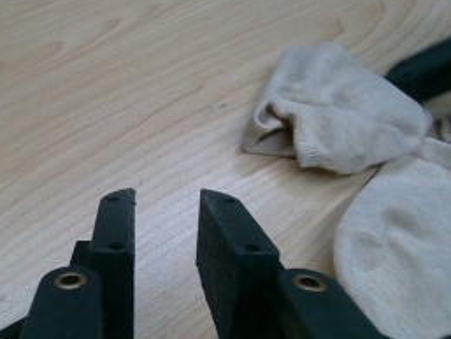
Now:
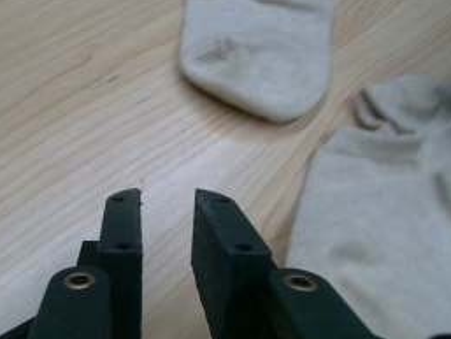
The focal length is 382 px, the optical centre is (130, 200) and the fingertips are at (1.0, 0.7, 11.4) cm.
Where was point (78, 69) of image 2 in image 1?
[192, 95]
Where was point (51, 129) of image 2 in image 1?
[174, 143]
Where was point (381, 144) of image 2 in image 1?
out of view
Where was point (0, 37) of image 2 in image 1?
[124, 65]
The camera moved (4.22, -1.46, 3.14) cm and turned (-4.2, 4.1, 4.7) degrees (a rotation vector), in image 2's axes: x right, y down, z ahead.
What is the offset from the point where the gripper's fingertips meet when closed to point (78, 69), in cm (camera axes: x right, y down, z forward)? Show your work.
Same point in image 1: (192, 95)
Lens distortion: small
Without the rotation = (192, 95) rotated by (4.2, -4.1, -4.7) degrees = (155, 62)
Shift in x = 155 - 78 = 77 px
Pixels from centre = 155 - 130 = 25 px
Depth = (focal length × move right - pixels from centre × move ahead) / shift = (382 × 4.22 - 25 × 3.14) / 77 = (1612.04 - 78.5) / 77 = 1533.54 / 77 = 19.9 cm
Right of the camera = (x - centre x) × depth / focal length = (78 - 130) × 19.9 / 382 = -2.7 cm
Down from the camera = (y - centre y) × depth / focal length = (69 - 200) × 19.9 / 382 = -6.8 cm
From the fingertips = (right, down, depth) - fingertips = (-2.7, -6.8, 19.9) - (1.0, 0.7, 11.4) = (-3.7, -7.5, 8.5) cm
Between the fingers? no
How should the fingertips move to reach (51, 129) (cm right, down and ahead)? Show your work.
Same point in image 1: (174, 143)
Lens distortion: small
Without the rotation = (174, 143) rotated by (4.2, -4.1, -4.7) degrees = (141, 112)
Shift in x = 141 - 51 = 90 px
Pixels from centre = 141 - 130 = 11 px
Depth = (focal length × move right - pixels from centre × move ahead) / shift = (382 × 4.22 - 11 × 3.14) / 90 = (1612.04 - 34.54) / 90 = 1577.5 / 90 = 17.5 cm
Right of the camera = (x - centre x) × depth / focal length = (51 - 130) × 17.5 / 382 = -3.6 cm
Down from the camera = (y - centre y) × depth / focal length = (129 - 200) × 17.5 / 382 = -3.3 cm
From the fingertips = (right, down, depth) - fingertips = (-3.6, -3.3, 17.5) - (1.0, 0.7, 11.4) = (-4.6, -4.0, 6.1) cm
Between the fingers? no
